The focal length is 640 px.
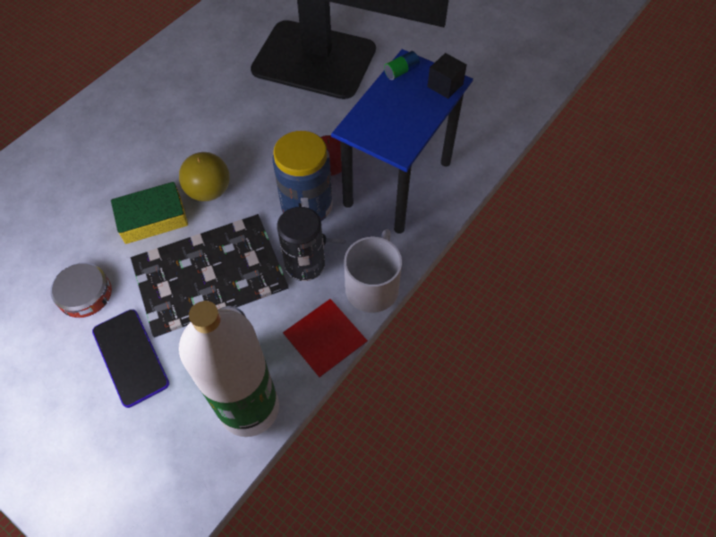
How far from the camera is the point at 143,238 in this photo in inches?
42.22

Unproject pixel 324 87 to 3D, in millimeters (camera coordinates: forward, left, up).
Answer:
(1236, 65, 350)

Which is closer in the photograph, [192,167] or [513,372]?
[192,167]

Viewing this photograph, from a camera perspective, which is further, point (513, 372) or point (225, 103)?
point (513, 372)

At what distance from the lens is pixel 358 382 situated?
1652 millimetres

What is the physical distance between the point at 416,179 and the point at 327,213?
178 millimetres

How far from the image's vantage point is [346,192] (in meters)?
1.07

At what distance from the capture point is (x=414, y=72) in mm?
1001

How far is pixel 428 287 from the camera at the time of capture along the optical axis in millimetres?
1790

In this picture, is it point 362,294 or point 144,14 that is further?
point 144,14

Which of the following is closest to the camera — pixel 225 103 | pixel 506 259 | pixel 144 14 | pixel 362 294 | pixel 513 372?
pixel 362 294

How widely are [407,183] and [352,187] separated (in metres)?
0.13

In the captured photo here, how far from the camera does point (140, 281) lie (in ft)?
3.36

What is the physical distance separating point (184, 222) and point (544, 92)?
723mm

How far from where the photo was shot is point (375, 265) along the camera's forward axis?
3.418 feet

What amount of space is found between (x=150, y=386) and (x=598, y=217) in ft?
4.73

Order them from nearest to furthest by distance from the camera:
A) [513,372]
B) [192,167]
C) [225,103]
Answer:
[192,167], [225,103], [513,372]

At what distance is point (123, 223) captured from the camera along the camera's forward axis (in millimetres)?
1044

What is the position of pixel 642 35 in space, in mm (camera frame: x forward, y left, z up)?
(2296, -1019, 836)

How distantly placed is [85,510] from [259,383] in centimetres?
31.7

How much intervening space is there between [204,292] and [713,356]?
4.495 feet

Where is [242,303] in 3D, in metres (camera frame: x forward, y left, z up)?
(1.010, 0.181, -0.056)

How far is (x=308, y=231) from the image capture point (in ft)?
3.08
